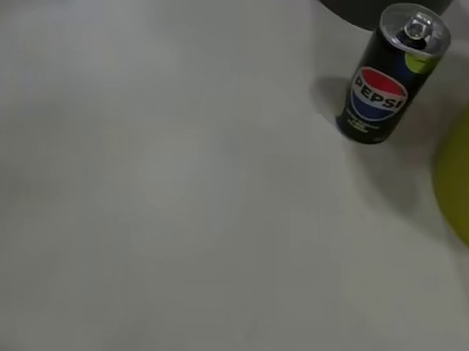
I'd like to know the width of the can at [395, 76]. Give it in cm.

4.9 centimeters or so.

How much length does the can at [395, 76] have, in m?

Looks like 0.112 meters.

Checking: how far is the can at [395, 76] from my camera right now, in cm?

About 35.0 centimeters.

